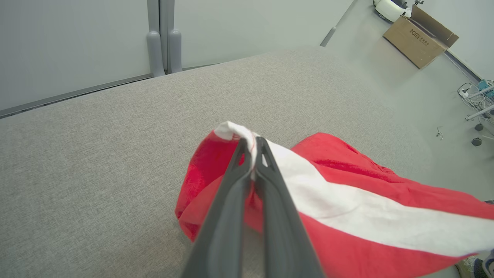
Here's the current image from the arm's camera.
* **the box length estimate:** 0.58 meters
